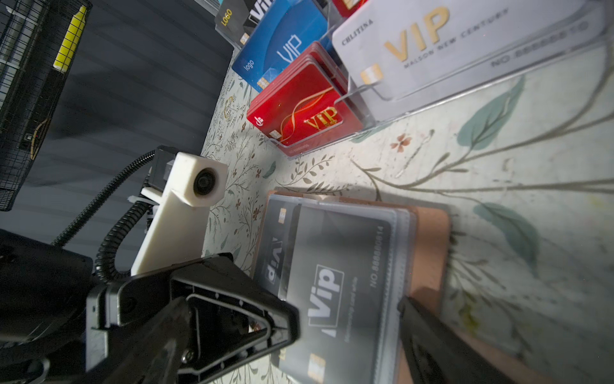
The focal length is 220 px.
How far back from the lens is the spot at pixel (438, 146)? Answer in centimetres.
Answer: 10.9 centimetres
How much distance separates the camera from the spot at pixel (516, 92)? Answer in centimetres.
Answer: 9.0 centimetres
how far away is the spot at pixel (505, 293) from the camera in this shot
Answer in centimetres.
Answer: 7.7 centimetres
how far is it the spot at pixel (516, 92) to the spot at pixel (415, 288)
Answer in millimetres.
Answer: 89 millimetres
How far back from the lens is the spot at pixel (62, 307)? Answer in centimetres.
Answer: 14.7 centimetres
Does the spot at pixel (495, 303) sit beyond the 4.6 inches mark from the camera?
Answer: no
